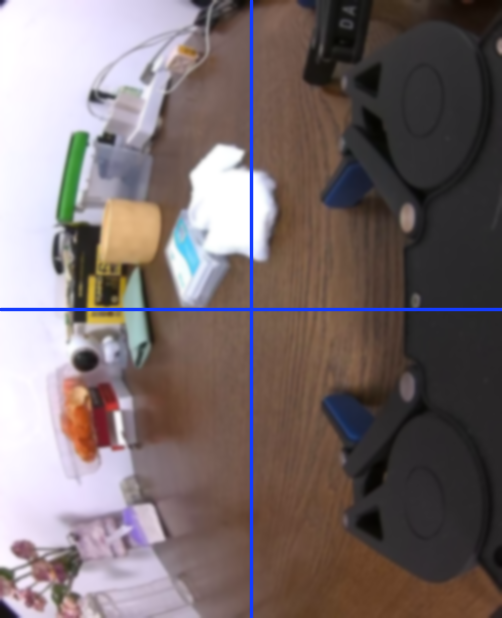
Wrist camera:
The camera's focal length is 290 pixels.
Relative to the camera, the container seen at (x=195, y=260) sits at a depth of 0.24 m.
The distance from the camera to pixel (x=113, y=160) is 0.39 m.
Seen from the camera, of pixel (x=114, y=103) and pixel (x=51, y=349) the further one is pixel (x=51, y=349).
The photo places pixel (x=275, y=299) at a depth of 0.19 m.
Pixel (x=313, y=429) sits 0.16 m from the camera.
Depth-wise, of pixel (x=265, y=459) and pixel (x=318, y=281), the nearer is pixel (x=318, y=281).
